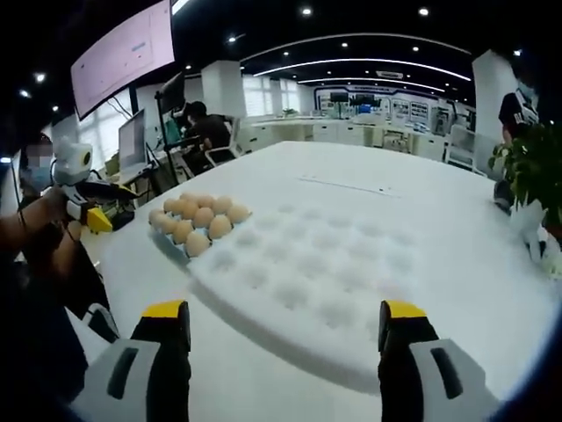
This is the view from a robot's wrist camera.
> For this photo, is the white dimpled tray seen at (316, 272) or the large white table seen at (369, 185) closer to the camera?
the white dimpled tray
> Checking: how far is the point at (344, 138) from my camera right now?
95.3 in
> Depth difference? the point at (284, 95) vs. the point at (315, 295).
217.2 in
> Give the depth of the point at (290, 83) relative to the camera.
219.4 in
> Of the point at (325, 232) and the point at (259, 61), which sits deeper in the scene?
the point at (259, 61)
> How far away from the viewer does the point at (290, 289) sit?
7.9 in
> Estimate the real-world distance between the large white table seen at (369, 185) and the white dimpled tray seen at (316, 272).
14.3 in
